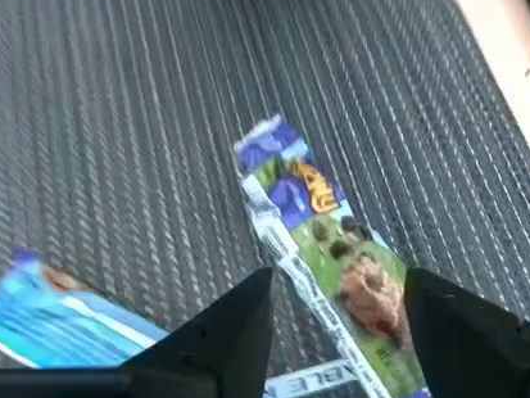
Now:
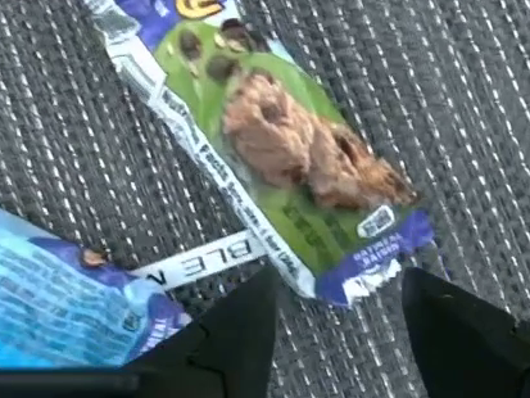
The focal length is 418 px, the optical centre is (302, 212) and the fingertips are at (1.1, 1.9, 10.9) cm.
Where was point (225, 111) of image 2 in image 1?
[340, 278]
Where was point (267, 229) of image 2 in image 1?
[364, 365]
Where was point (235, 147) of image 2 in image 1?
[345, 303]
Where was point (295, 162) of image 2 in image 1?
[388, 319]
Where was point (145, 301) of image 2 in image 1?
out of view
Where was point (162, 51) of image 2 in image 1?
[299, 233]
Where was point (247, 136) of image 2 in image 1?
[354, 297]
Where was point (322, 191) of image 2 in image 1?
[405, 341]
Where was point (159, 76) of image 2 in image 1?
[293, 247]
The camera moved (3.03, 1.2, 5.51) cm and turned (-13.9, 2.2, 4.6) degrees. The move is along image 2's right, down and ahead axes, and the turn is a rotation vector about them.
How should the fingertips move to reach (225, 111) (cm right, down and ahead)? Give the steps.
Same point in image 1: (340, 278)
Lens distortion: small
With the camera's turn undone = (340, 278) rotated by (13.9, -2.2, -4.6) degrees = (325, 173)
Disparity in x = 325 − 225 = 100 px
Pixels from centre = 325 − 302 = 23 px
Depth = (focal length × move right − pixels from centre × move ahead) / disparity = (418 × 3.03 − 23 × 5.51) / 100 = (1266.54 − 126.73) / 100 = 1139.81 / 100 = 11.4 cm
Right of the camera = (x − centre x) × depth / focal length = (225 − 302) × 11.4 / 418 = -2.1 cm
Down from the camera = (y − centre y) × depth / focal length = (111 − 212) × 11.4 / 418 = -2.8 cm
From the fingertips = (right, down, depth) − fingertips = (-2.1, -2.8, 11.4) − (1.1, 1.9, 10.9) = (-3.2, -4.7, 0.5) cm
If I closed now, would that point be between the fingertips? no
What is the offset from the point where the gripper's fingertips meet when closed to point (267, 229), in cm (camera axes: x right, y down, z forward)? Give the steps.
Same point in image 1: (364, 365)
Lens distortion: small
With the camera's turn undone = (364, 365) rotated by (13.9, -2.2, -4.6) degrees = (352, 253)
Disparity in x = 352 − 267 = 85 px
Pixels from centre = 352 − 302 = 50 px
Depth = (focal length × move right − pixels from centre × move ahead) / disparity = (418 × 3.03 − 50 × 5.51) / 85 = (1266.54 − 275.5) / 85 = 991.04 / 85 = 11.7 cm
Right of the camera = (x − centre x) × depth / focal length = (267 − 302) × 11.7 / 418 = -1.0 cm
Down from the camera = (y − centre y) × depth / focal length = (229 − 212) × 11.7 / 418 = 0.5 cm
From the fingertips = (right, down, depth) − fingertips = (-1.0, 0.5, 11.7) − (1.1, 1.9, 10.9) = (-2.1, -1.4, 0.8) cm
If I closed now, would that point be between the fingertips? maybe
